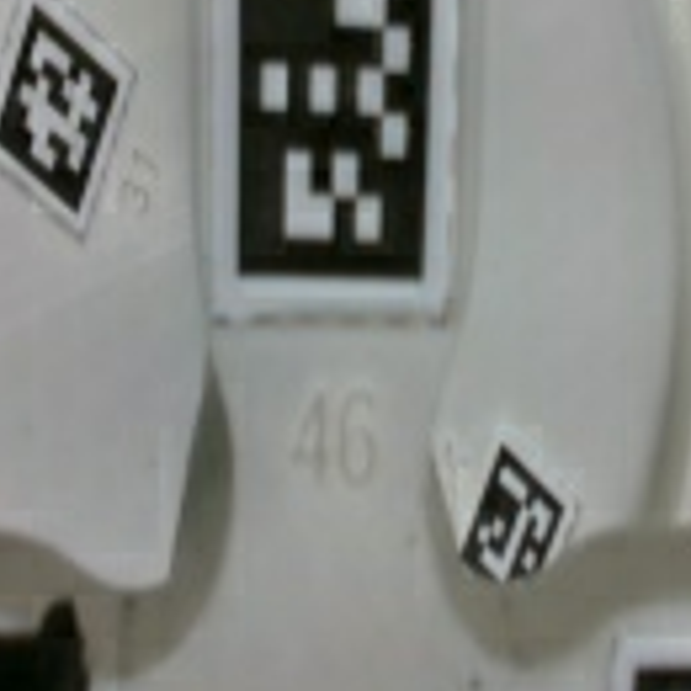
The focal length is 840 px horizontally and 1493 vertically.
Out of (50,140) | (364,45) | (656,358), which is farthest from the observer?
(656,358)

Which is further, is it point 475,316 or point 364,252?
point 475,316

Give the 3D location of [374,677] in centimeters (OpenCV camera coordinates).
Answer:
(0.3, 2.1, 9.7)

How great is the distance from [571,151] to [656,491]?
0.186ft

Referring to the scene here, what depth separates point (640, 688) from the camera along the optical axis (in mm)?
99

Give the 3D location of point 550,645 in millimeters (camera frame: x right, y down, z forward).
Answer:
(24, 20, 98)

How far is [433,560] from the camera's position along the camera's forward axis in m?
0.096

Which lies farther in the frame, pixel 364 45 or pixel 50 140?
pixel 50 140

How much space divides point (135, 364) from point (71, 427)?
1.7 cm

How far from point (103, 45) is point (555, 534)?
0.129 meters

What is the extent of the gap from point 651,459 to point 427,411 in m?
0.143

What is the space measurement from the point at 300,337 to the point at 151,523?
0.124 meters

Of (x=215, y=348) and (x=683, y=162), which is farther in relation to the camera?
(x=683, y=162)

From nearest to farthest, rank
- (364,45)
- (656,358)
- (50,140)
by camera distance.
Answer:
1. (364,45)
2. (50,140)
3. (656,358)

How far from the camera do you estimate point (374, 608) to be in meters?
0.096

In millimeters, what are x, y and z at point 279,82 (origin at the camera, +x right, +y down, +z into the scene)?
(-7, -15, 84)

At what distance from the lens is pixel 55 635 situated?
0.079 metres

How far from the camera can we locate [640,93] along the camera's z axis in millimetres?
199

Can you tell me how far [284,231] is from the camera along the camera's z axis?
8.7 cm

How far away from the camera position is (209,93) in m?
0.084

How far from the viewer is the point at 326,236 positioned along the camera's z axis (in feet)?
0.287

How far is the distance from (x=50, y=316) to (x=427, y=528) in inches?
4.97

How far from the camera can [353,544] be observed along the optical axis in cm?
9.4
